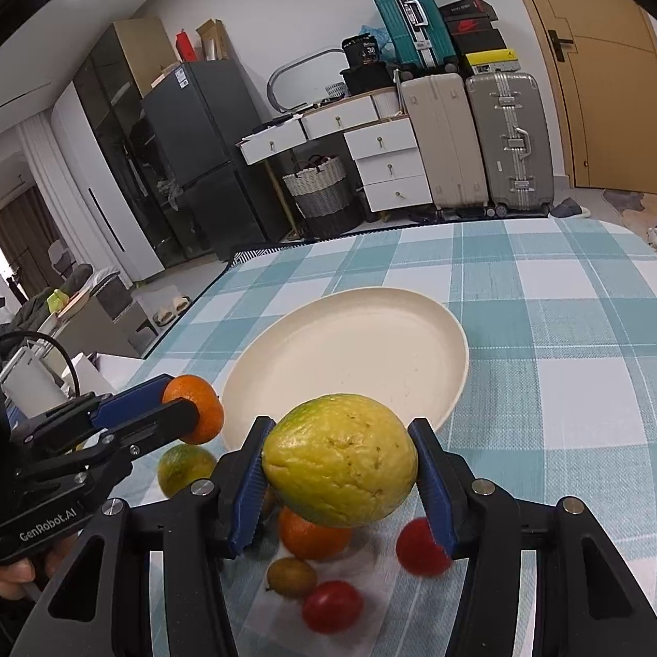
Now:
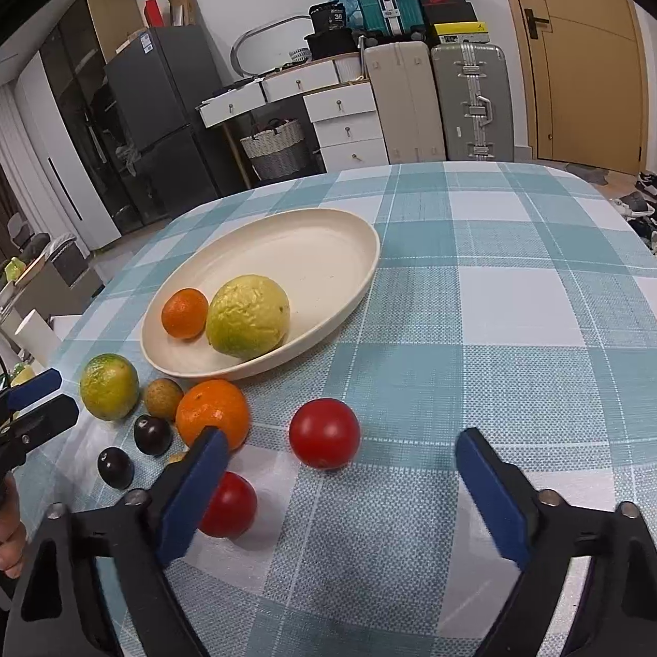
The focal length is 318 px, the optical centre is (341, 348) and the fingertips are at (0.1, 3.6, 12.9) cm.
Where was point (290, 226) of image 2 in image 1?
[365, 303]
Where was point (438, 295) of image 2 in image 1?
[520, 395]
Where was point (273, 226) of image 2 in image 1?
[347, 302]
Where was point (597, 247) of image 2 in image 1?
out of view
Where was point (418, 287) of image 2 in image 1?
[500, 384]
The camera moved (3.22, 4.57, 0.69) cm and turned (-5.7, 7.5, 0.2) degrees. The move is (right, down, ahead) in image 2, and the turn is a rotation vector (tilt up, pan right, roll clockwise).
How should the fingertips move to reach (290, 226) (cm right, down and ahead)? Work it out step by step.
In image 1: (365, 303)
Lens distortion: too large to triangulate
Estimated depth ~ 28.8 cm
Right of the camera ~ -4.9 cm
Down from the camera ~ -11.8 cm
Offset = (right, down, depth) - fingertips = (-4.9, -11.8, 28.8) - (0.1, 3.6, 12.9) = (-5.0, -15.4, 15.9) cm
If I closed now, would that point be between the fingertips? no
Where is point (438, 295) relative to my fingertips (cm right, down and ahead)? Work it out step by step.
In image 1: (520, 395)
Lens distortion: too large to triangulate
Estimated depth ~ 19.7 cm
Right of the camera ~ 6.3 cm
Down from the camera ~ -3.4 cm
Offset = (right, down, depth) - fingertips = (6.3, -3.4, 19.7) - (0.1, 3.6, 12.9) = (6.2, -7.0, 6.8) cm
If I closed now, would that point be between the fingertips? no
